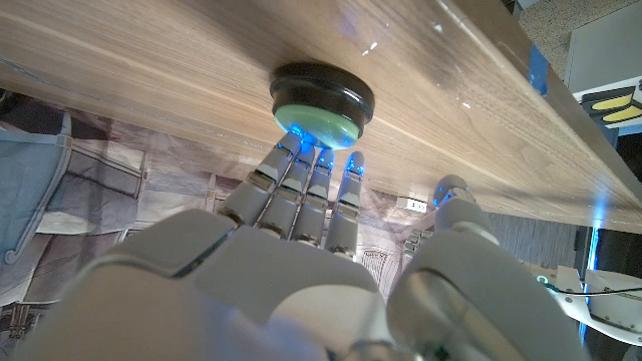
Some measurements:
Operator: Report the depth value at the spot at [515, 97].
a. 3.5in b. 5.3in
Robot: b
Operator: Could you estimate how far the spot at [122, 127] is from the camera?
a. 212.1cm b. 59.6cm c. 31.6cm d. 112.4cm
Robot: b
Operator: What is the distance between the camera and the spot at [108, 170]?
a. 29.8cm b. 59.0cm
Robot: b
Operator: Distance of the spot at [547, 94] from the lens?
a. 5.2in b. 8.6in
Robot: a
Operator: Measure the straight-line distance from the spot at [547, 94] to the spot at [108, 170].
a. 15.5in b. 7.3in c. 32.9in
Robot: c
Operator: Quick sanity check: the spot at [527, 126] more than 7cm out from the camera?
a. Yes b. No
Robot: a
